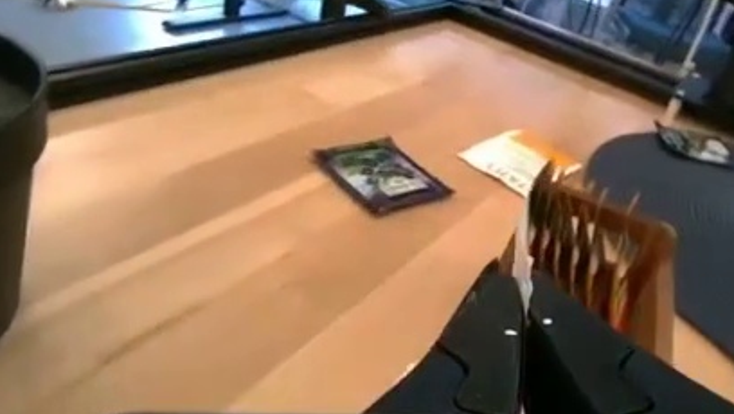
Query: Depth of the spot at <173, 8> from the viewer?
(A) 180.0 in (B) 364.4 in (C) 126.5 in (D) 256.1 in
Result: C
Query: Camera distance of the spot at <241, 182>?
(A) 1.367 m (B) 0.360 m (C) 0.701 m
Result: B
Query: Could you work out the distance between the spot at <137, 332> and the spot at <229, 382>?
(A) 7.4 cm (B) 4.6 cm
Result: B
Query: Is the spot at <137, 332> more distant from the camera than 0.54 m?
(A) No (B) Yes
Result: A
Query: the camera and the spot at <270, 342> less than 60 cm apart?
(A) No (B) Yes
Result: B
